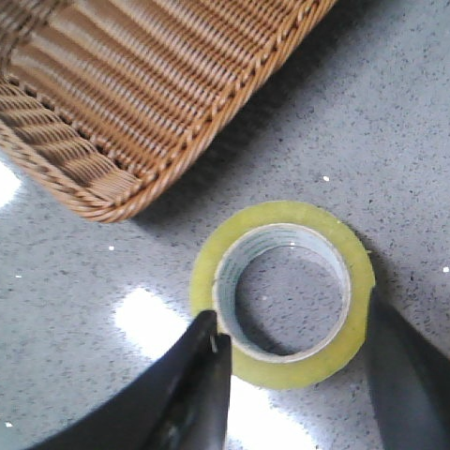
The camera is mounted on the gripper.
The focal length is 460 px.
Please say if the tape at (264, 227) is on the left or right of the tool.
left

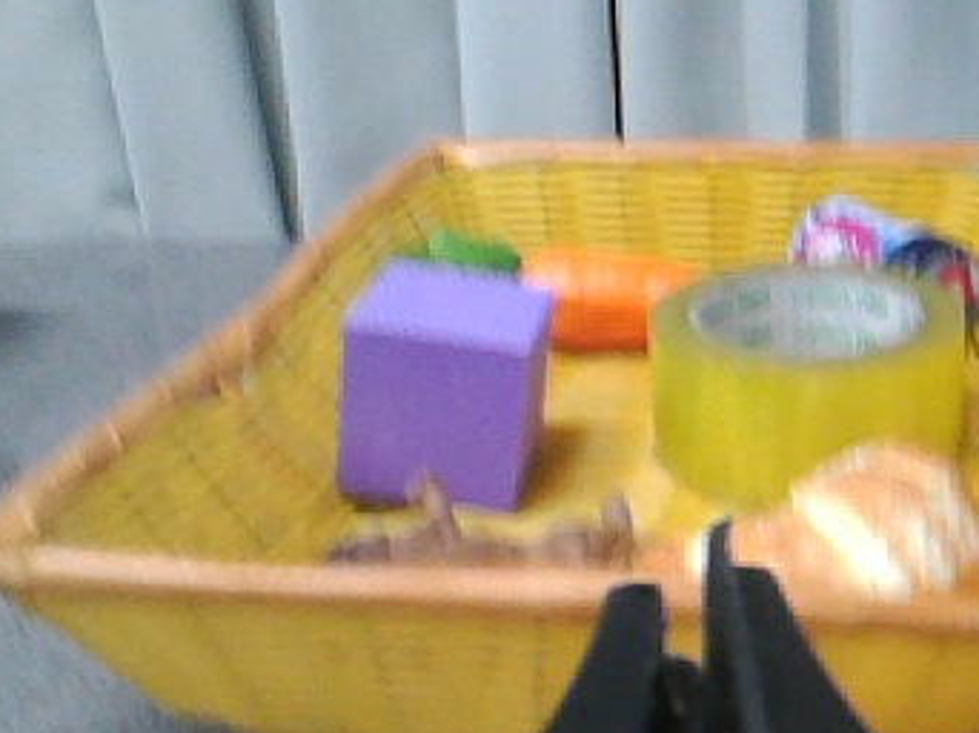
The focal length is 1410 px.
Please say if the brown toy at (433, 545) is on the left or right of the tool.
left

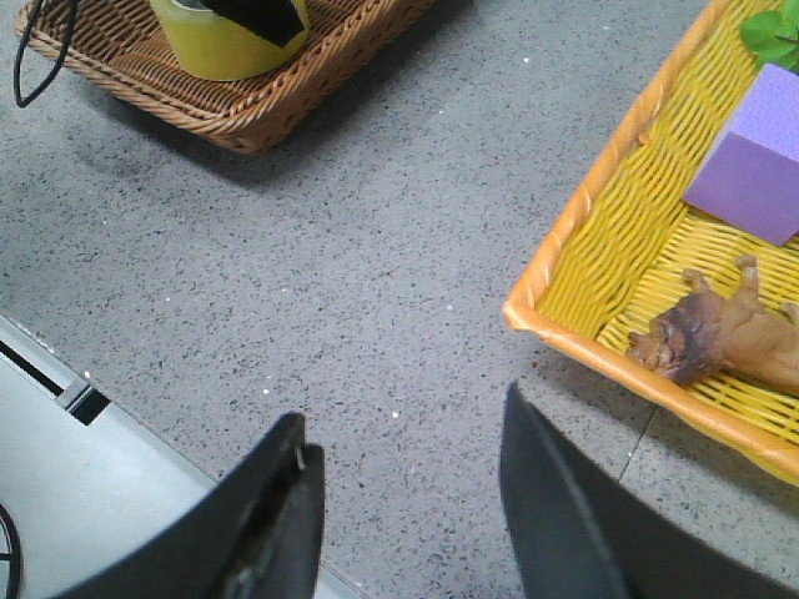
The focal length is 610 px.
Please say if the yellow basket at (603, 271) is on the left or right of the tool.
right

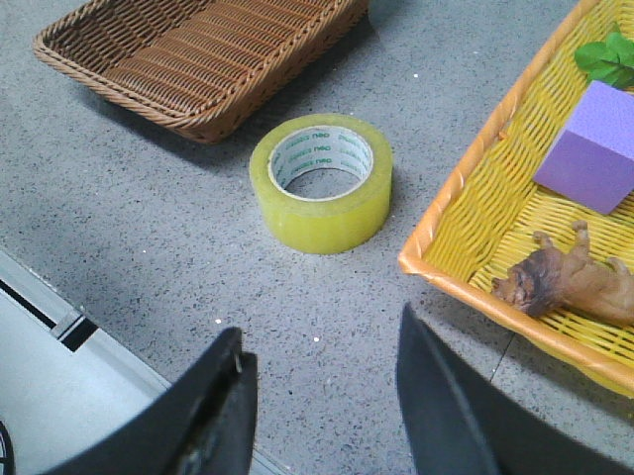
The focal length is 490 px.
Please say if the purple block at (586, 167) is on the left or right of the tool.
right

